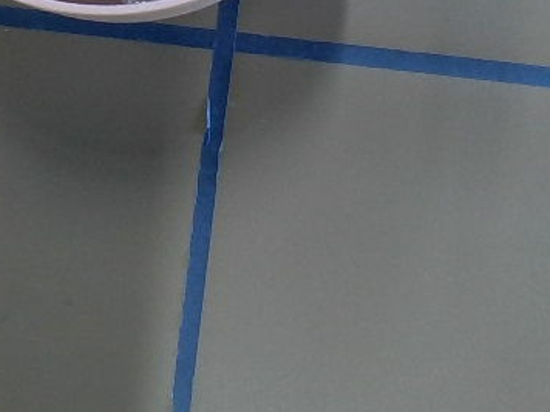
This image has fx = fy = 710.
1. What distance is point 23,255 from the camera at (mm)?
355
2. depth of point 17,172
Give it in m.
0.355
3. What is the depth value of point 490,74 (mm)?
361
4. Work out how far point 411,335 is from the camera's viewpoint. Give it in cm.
36.0
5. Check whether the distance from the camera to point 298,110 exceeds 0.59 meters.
no
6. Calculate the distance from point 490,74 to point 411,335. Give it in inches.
5.4
